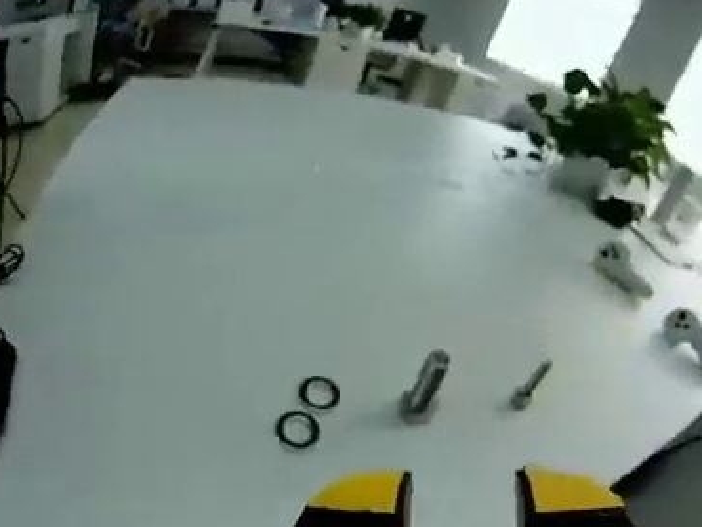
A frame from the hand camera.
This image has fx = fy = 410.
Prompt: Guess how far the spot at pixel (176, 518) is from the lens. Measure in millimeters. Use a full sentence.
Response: The spot at pixel (176, 518) is at a depth of 217 mm.

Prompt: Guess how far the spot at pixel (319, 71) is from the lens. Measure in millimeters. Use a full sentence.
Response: The spot at pixel (319, 71) is at a depth of 2772 mm.

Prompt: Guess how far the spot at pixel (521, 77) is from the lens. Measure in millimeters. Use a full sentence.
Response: The spot at pixel (521, 77) is at a depth of 3498 mm.

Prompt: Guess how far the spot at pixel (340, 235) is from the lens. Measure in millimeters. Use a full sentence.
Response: The spot at pixel (340, 235) is at a depth of 525 mm.

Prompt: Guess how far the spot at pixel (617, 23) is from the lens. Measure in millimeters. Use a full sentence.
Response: The spot at pixel (617, 23) is at a depth of 2408 mm.

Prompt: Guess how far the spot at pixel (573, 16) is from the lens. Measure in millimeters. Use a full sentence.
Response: The spot at pixel (573, 16) is at a depth of 2839 mm.

